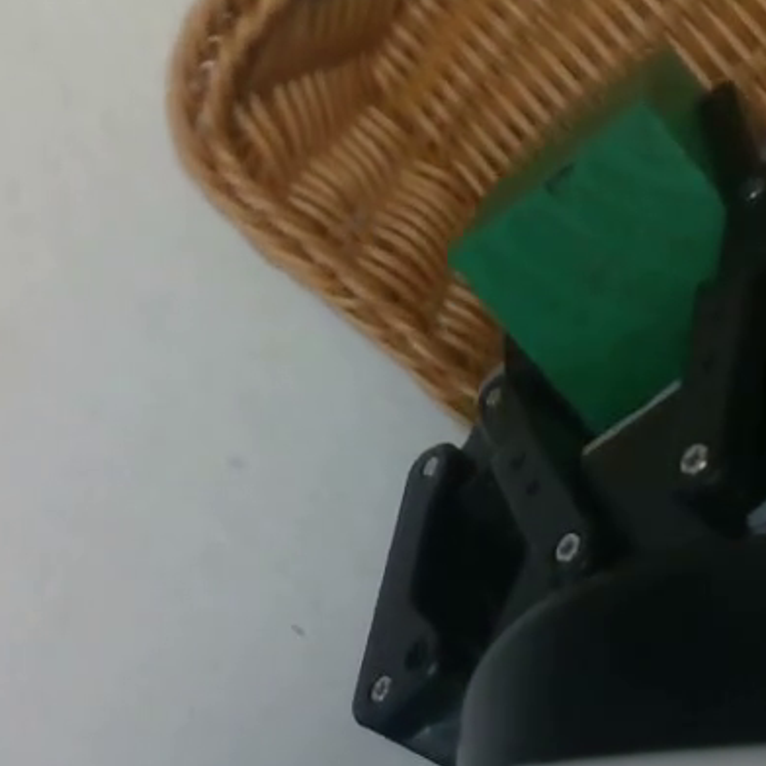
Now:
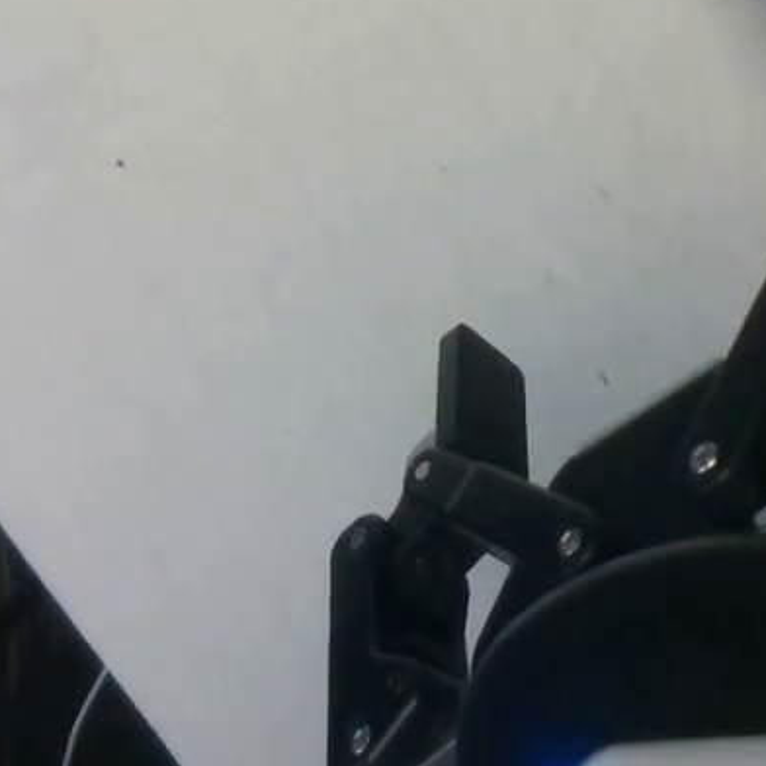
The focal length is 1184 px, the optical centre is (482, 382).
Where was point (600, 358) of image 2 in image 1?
[286, 608]
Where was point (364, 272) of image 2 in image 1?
[24, 573]
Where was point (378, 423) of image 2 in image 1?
[90, 705]
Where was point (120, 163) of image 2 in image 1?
out of view
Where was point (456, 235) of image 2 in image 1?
[103, 523]
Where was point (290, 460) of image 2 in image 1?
[15, 754]
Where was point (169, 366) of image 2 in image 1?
out of view
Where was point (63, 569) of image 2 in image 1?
out of view
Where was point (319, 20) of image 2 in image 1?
out of view
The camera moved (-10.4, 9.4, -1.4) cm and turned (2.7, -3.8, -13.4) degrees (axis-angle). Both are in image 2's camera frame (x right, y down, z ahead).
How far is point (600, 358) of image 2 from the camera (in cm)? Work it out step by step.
Match in image 1: (286, 608)
Lens distortion: small
Corrected for the turn = (286, 608) rotated by (-2.7, 3.8, 13.4) degrees = (311, 621)
Shift in x = 311 - 600 = -289 px
Pixels from centre = 311 - 482 = -171 px
Depth = (focal length * move right - pixels from centre * move ahead) / shift = (1184 * (-10.4) - (-171) * (-1.4)) / (-289) = (-12313.6 - 239.4) / (-289) = -12553 / (-289) = 43.4 cm
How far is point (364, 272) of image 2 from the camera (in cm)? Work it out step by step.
Match in image 1: (24, 573)
Lens distortion: small
Corrected for the turn = (24, 573) rotated by (-2.7, 3.8, 13.4) degrees = (72, 524)
Shift in x = 72 - 364 = -292 px
Pixels from centre = 72 - 482 = -410 px
Depth = (focal length * move right - pixels from centre * move ahead) / shift = (1184 * (-10.4) - (-410) * (-1.4)) / (-292) = (-12313.6 - 574) / (-292) = -12887.6 / (-292) = 44.1 cm
